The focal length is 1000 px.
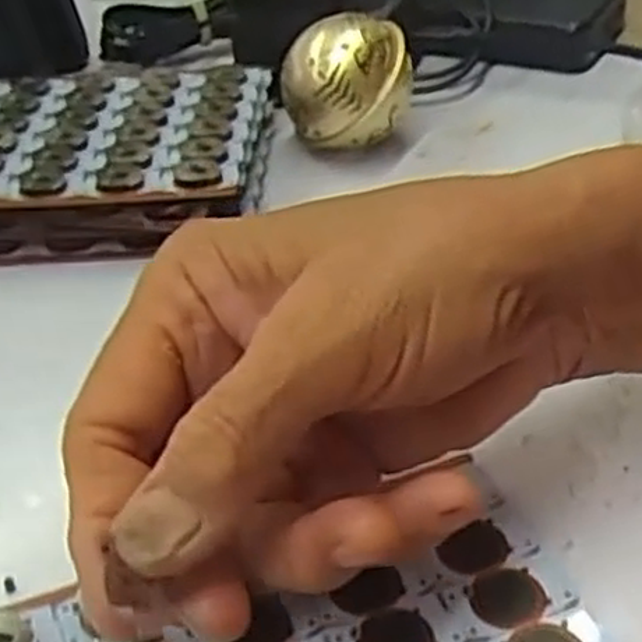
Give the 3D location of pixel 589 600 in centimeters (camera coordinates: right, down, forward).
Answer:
(6.5, 6.8, 24.3)

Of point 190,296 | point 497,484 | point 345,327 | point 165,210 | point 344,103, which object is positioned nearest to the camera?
point 345,327

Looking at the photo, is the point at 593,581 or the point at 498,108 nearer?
the point at 593,581

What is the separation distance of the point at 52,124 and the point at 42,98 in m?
0.029

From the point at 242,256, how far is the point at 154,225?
163 millimetres

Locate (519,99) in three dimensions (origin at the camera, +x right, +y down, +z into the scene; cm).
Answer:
(9.5, -10.6, 48.7)

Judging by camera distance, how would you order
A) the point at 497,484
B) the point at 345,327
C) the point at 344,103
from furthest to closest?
1. the point at 344,103
2. the point at 497,484
3. the point at 345,327

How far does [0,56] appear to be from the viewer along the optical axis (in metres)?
0.496

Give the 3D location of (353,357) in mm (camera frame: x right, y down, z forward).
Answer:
(7, 7, 202)

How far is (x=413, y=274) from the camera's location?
0.685 feet

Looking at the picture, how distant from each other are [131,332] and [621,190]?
0.393ft

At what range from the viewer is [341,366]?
20.1 centimetres

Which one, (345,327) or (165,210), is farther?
(165,210)

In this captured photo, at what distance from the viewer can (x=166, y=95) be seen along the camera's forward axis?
1.427 ft

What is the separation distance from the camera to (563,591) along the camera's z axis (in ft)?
0.805

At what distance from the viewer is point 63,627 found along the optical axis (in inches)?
9.63

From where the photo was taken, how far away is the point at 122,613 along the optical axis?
20.4 centimetres

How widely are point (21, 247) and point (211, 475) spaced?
222 millimetres

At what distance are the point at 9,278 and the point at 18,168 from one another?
1.76 inches

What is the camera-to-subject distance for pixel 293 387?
0.655ft

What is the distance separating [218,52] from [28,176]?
0.190 metres

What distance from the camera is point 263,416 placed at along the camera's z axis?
0.656ft

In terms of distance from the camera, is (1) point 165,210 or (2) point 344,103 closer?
(1) point 165,210
